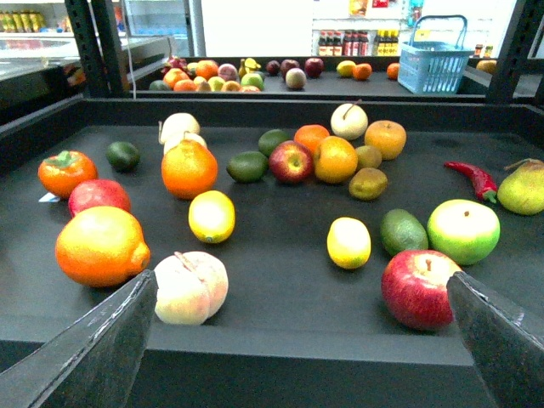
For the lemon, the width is 56 millimetres.
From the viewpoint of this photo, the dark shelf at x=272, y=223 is 547 millimetres away.
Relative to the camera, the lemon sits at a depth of 424 millimetres.
